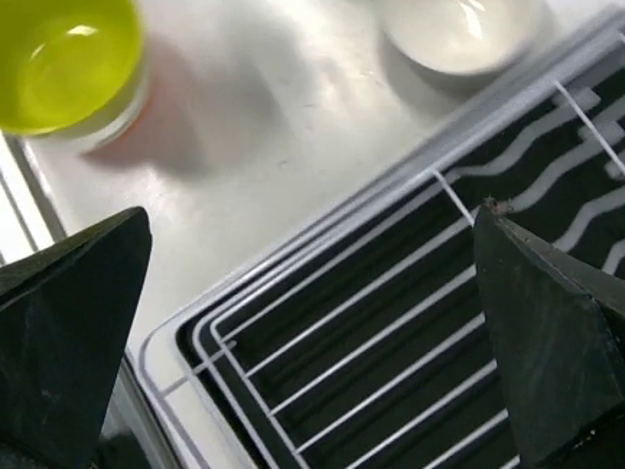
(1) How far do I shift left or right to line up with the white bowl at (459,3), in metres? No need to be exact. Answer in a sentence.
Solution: The off-center distance of the white bowl at (459,3) from the gripper centerline is 0.11 metres right.
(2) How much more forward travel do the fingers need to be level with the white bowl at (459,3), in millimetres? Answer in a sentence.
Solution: The fingertips would draw even with the white bowl at (459,3) after a forward move of 302 millimetres.
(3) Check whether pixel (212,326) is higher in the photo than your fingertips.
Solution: No.
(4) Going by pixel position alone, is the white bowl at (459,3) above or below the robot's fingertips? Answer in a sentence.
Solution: The white bowl at (459,3) appears above the robot's fingertips in the frame.
